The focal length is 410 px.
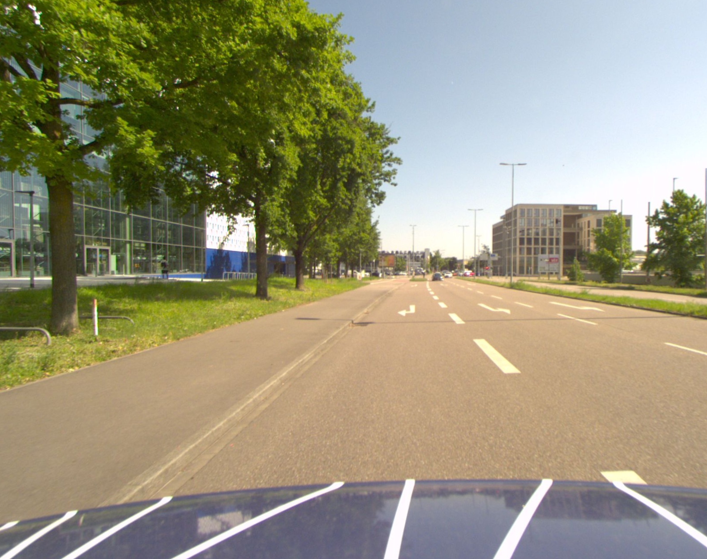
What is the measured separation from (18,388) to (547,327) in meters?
11.2

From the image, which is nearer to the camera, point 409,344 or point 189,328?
point 409,344

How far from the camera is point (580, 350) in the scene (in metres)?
7.66

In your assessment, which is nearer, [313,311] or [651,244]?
[313,311]

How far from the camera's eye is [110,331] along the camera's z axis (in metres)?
10.2

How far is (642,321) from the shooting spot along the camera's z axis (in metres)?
11.4

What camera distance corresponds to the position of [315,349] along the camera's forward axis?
8829 mm

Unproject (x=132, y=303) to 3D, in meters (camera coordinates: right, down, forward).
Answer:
(-7.79, 0.87, 16.07)

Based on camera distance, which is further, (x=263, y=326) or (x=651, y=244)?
(x=651, y=244)

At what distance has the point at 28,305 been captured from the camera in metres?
13.1

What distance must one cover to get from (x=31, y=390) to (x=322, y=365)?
402 cm

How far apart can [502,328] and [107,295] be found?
14.4 m

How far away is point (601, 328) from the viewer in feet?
34.5

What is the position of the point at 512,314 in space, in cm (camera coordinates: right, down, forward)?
(609, 132, 1455)

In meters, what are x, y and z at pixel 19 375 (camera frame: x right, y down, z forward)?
(-4.64, 1.36, 6.55)

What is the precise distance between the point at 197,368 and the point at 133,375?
0.89 m

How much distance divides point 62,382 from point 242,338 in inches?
161

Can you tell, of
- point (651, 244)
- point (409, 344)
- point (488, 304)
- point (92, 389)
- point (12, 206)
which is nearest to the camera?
point (92, 389)

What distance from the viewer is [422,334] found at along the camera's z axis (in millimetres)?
10846

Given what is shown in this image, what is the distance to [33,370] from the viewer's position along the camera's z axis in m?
6.64

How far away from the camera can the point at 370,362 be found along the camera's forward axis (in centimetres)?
778

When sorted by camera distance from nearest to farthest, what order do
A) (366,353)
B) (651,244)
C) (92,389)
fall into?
(92,389) → (366,353) → (651,244)

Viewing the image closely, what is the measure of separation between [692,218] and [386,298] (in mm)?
35638
